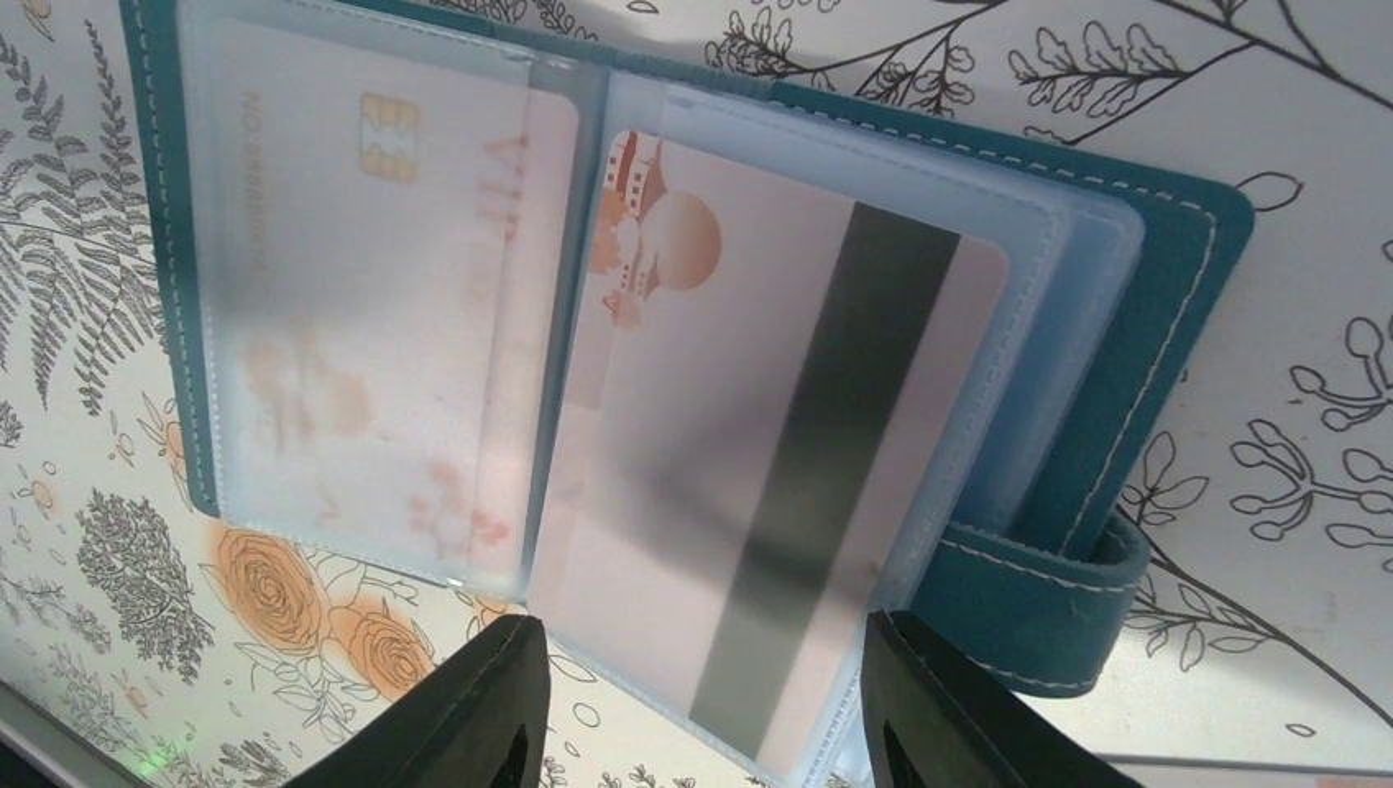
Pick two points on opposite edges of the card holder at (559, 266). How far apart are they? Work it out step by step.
Real span ≈ 15.1 cm
Edge pixels: (161, 291), (1108, 510)
Span in the image = √((1108 - 161)² + (510 - 291)²) = 972 px
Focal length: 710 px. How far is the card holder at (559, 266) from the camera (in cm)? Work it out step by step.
Distance from the camera = focal length · real span / span in the image = 710 · 15.1 / 972 = 11.0 cm
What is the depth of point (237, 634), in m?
0.19
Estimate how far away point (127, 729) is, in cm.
24.1
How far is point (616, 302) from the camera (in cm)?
10.2
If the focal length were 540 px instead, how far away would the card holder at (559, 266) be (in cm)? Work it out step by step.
Distance from the camera = focal length · real span / span in the image = 540 · 15.1 / 972 = 8.4 cm
